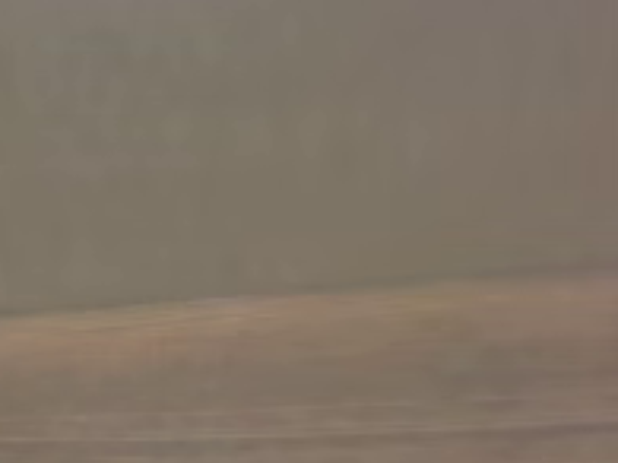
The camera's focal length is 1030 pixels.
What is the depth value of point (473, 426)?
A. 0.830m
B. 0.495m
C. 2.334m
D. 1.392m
B
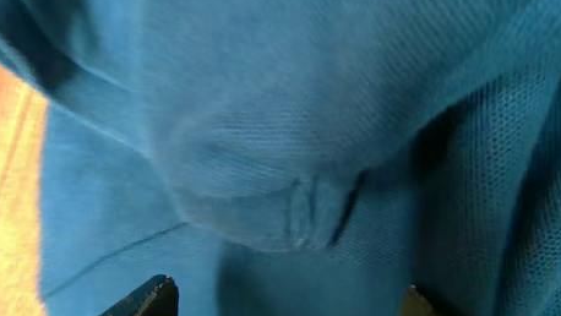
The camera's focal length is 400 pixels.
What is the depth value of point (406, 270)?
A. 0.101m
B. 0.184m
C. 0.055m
A
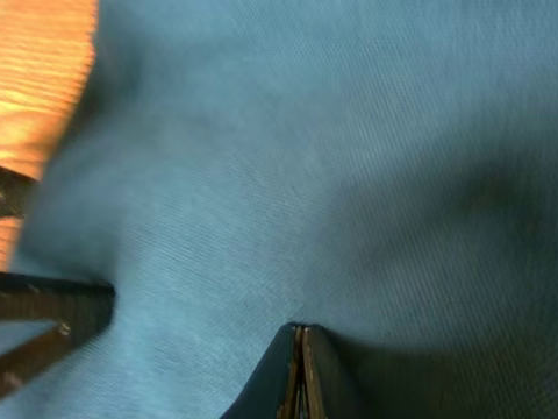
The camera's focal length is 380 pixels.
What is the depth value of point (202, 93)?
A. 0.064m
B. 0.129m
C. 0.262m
B
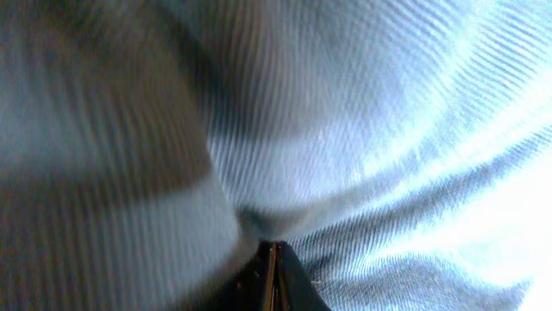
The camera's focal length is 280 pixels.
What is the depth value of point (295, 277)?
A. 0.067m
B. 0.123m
A
